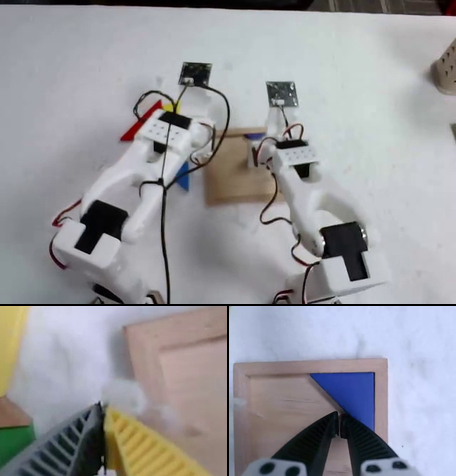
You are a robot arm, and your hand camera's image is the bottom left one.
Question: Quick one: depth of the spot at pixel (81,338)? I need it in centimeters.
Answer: 13.8 centimeters.

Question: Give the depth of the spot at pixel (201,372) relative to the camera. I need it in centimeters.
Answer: Approximately 13.9 centimeters.

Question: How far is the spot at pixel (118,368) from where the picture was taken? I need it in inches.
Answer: It's roughly 5.5 inches from the lens.

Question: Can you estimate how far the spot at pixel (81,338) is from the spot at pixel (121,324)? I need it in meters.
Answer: approx 0.015 meters

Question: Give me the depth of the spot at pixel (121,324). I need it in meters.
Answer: Somewhere near 0.137 meters.

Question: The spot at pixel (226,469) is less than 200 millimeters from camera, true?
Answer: Yep.

